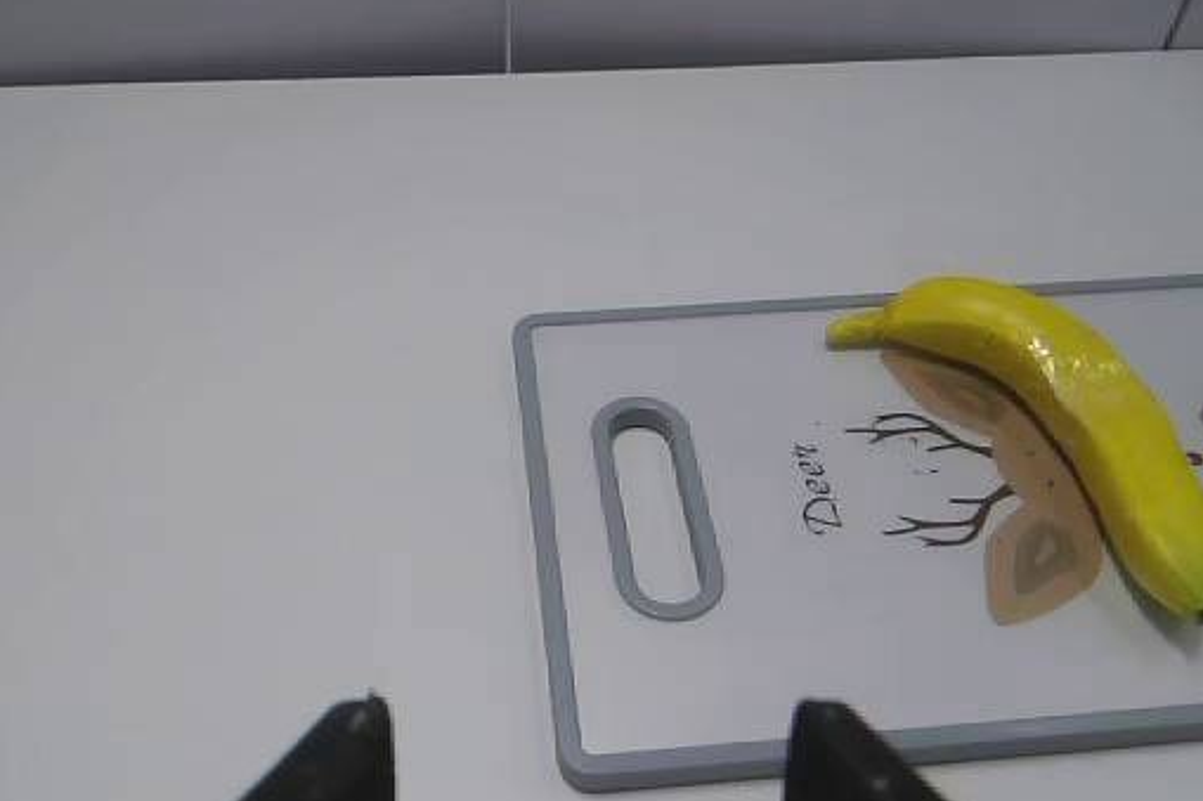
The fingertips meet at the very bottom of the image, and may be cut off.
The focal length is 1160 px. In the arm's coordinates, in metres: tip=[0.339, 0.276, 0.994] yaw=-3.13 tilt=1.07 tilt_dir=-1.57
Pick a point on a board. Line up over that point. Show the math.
Board: at (823, 596)
Where the gripper would land: below the image
Offset right in the image ~ 0.094 m
Offset up in the image ~ 0.193 m
Image right, in the arm's axes = (cos(yaw), sin(yaw)) = (cos(-3.13), sin(-3.13)) = (-1.000, -0.012)
Image up, in the arm's axes = (-sin(yaw), cos(yaw)) = (0.012, -1.000)
Move = offset right * image right + offset up * image up = 0.094 * (-1.000, -0.012) + 0.193 * (0.012, -1.000) = (-0.092, -0.194) m
New position = tip + move = (0.339, 0.276) + (-0.092, -0.194) = (0.247, 0.082) m
Length of the move = sqrt((-0.092)**2 + (-0.194)**2) = 0.215 m
Lined up before moving (within 0.02 m)? 0.215 >= 0.02, so no
